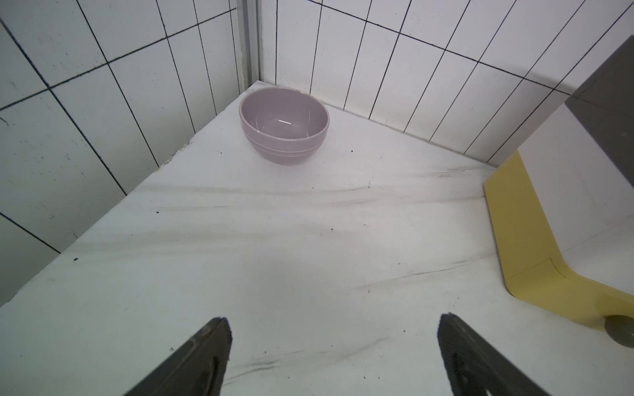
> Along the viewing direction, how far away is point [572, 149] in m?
Roughly 0.256 m.
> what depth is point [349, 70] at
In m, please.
Roughly 0.425 m.
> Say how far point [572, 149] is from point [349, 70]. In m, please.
Just about 0.341 m.
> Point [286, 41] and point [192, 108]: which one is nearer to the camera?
Point [192, 108] is in front.
